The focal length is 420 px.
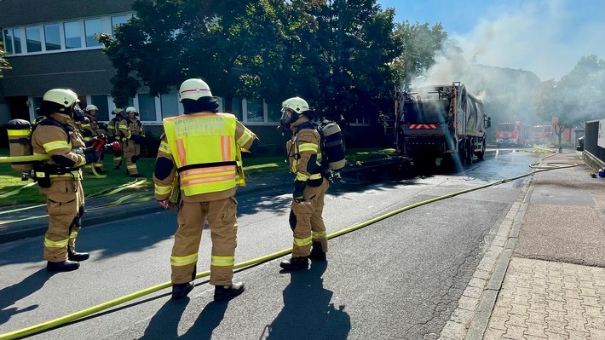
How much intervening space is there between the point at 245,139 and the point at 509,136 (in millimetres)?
39691

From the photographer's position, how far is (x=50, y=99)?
14.9ft

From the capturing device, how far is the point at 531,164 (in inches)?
720

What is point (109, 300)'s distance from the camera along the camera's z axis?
12.7 feet

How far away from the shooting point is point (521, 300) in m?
3.64

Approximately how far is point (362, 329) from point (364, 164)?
14.2 m

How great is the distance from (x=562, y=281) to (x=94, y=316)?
14.2 feet

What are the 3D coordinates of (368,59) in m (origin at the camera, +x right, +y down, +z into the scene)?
(3.23, -5.42, 20.47)

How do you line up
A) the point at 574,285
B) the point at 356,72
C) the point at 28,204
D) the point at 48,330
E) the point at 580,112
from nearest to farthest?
the point at 48,330 < the point at 574,285 < the point at 28,204 < the point at 356,72 < the point at 580,112

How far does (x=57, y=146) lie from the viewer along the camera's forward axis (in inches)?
176

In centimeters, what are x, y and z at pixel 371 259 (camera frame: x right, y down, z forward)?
(82, 106, 497)

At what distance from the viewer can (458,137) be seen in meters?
16.6

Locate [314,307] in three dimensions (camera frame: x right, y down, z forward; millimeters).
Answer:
(101, 1205, 3674)

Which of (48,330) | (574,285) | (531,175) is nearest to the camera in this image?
(48,330)

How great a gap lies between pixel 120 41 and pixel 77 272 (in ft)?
34.7

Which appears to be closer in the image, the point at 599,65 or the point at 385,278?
the point at 385,278

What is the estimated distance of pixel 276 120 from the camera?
2395cm

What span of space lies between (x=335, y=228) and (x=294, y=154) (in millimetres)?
2164

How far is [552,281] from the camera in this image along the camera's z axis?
13.3ft

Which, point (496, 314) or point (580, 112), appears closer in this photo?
point (496, 314)

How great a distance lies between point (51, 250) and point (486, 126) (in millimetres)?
24061

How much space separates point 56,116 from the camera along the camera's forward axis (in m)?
4.66

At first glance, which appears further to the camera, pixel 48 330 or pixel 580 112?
pixel 580 112
